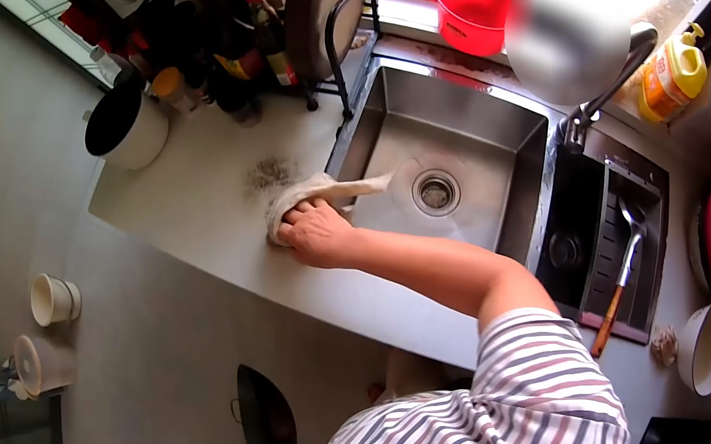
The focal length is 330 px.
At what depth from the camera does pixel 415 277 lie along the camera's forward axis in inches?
15.04

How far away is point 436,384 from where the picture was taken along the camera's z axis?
589 millimetres

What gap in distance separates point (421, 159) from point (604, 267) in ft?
1.624

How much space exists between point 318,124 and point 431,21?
0.333m

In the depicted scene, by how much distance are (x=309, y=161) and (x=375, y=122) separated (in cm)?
22.7

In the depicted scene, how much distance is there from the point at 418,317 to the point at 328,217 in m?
0.205

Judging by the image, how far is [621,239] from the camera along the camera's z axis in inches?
23.31

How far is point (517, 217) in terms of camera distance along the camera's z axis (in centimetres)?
63.8

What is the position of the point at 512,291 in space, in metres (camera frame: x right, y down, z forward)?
(0.164, 0.070, 0.315)

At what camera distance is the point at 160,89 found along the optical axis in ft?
1.877

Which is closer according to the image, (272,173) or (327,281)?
(327,281)

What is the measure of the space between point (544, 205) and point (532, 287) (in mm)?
292

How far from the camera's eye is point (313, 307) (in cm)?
52.9

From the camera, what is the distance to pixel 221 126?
625 mm

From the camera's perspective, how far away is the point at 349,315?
1.690ft

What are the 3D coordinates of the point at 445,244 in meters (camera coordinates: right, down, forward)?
(0.112, 0.027, 0.401)

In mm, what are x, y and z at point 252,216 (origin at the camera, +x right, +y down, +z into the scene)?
(-184, -10, 580)

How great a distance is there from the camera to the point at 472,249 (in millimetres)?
386

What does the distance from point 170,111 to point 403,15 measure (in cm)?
55.7
